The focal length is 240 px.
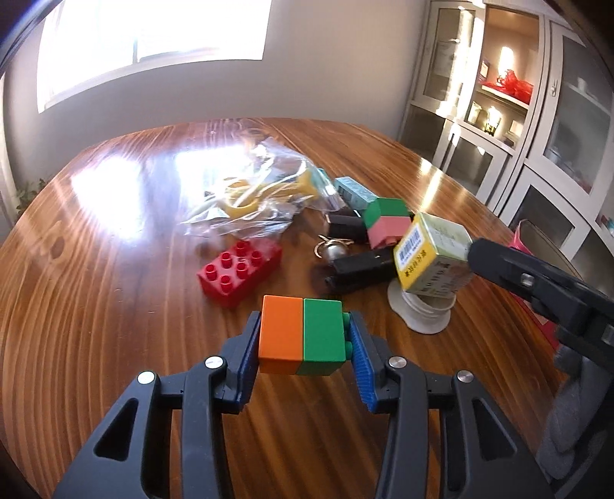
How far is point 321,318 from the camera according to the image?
105 millimetres

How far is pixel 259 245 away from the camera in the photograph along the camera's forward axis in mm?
179

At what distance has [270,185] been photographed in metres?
0.200

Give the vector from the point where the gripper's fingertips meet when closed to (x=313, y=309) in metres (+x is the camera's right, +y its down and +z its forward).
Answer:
(0.005, -0.010, -0.023)

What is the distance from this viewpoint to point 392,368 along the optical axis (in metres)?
0.073

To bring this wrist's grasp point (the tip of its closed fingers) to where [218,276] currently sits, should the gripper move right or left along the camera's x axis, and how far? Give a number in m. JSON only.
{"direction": "left", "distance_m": 0.059}

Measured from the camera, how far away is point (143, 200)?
0.248 meters

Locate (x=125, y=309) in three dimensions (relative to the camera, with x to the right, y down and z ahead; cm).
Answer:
(-13.9, 4.1, 14.3)

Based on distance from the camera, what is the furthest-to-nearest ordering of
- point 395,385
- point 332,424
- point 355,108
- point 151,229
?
point 355,108 > point 151,229 > point 332,424 > point 395,385

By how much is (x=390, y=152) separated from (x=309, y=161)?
0.400 metres

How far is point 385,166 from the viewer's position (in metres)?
0.431

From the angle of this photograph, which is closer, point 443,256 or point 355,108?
point 443,256

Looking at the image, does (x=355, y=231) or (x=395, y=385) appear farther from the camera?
(x=355, y=231)

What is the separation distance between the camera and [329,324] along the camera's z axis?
10.3 cm

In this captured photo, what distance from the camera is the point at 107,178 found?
0.289 metres

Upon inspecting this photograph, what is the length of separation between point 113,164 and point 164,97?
81.8 cm

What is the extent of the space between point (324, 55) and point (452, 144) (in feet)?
2.786

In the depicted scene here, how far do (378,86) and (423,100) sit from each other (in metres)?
0.301

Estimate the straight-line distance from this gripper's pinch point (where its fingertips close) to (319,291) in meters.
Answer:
0.057

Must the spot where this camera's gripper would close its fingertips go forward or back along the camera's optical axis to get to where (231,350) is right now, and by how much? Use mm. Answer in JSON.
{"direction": "back", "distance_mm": 42}

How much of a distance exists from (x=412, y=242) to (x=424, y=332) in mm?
73

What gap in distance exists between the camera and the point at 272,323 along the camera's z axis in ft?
0.329

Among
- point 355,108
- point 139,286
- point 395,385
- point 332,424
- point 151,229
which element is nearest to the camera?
point 395,385

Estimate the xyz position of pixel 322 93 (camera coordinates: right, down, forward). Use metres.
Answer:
(0.111, -0.890, 1.059)

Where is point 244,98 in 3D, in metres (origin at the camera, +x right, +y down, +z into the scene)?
(-0.291, -0.792, 0.968)

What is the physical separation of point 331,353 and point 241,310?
8.9 cm

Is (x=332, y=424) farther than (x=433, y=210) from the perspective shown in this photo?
No
